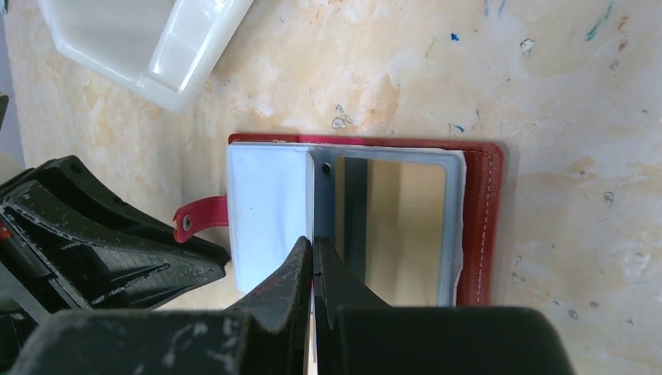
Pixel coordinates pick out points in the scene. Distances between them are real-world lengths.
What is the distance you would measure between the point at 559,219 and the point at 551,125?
3.3 cm

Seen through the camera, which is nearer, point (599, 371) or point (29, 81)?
point (599, 371)

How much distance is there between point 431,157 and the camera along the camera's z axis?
0.136 m

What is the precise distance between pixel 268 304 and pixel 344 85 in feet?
0.394

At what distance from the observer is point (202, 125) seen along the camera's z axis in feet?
0.815

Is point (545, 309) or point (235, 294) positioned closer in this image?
point (545, 309)

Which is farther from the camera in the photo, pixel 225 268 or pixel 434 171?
pixel 225 268

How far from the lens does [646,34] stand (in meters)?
0.104

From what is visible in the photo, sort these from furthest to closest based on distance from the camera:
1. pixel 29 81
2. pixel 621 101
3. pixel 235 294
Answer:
pixel 29 81 → pixel 235 294 → pixel 621 101

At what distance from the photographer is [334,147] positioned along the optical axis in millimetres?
172

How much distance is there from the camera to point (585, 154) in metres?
0.116

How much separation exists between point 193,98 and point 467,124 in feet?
0.494

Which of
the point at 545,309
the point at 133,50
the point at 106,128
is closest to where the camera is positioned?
the point at 545,309

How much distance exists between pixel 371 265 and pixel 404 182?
0.043m

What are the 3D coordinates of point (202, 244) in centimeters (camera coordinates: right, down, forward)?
(-8.8, 3.9, 23.9)

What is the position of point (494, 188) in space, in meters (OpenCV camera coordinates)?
(0.061, 0.000, 0.134)

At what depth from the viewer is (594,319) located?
0.399ft

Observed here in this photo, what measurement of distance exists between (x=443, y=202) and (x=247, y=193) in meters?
0.119

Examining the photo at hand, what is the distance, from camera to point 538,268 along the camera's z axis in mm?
130

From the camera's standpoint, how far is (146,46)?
20.6 cm

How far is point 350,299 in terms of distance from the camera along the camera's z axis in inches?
3.22

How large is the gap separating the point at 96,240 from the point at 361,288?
0.588ft

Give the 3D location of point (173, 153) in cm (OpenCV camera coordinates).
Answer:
(-12.5, -2.7, 27.9)
